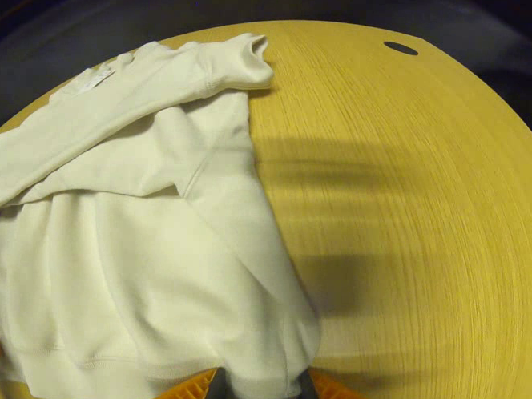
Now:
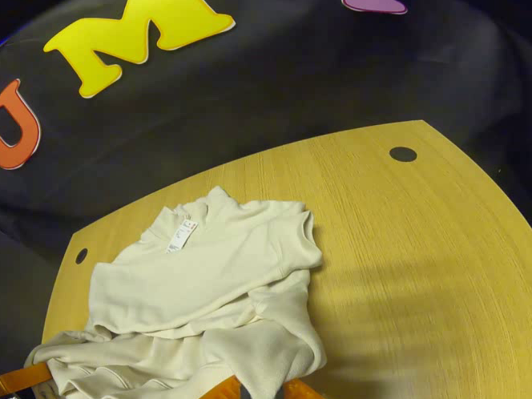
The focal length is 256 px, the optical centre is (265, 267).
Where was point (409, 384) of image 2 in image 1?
[426, 277]
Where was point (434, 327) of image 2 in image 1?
[454, 192]
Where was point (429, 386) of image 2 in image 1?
[455, 287]
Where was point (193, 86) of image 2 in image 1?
out of view
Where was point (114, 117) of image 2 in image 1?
out of view
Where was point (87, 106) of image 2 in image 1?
out of view
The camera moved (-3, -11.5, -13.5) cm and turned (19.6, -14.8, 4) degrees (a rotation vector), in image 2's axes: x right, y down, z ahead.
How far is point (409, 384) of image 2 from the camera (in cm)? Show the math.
In image 1: (426, 277)
Lens distortion: too large to triangulate
Depth ~ 23.9 cm
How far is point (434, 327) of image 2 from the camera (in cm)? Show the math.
In image 1: (454, 192)
Lens distortion: too large to triangulate
Depth ~ 26.2 cm
